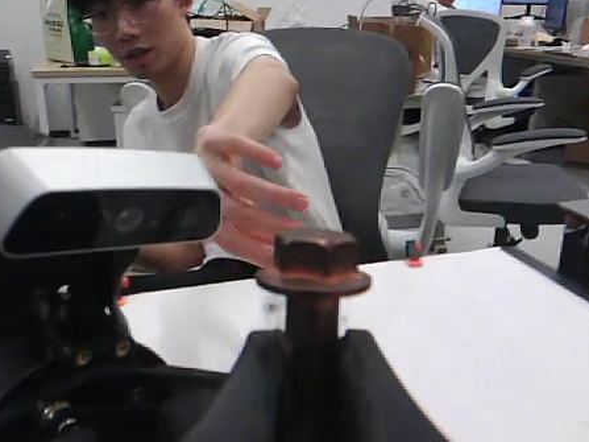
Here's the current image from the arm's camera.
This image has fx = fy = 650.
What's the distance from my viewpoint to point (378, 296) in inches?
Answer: It's roughly 25.7 inches from the lens.
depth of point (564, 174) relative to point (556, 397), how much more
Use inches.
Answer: 64.6 inches behind.
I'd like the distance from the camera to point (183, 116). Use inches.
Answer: It's 35.7 inches away.
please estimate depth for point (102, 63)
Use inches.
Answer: The depth is 107.7 inches.
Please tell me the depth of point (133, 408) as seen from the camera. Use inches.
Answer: About 6.8 inches.
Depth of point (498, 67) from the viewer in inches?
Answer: 134.5 inches from the camera.
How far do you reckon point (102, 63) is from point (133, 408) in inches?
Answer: Around 109.1 inches, point to point.
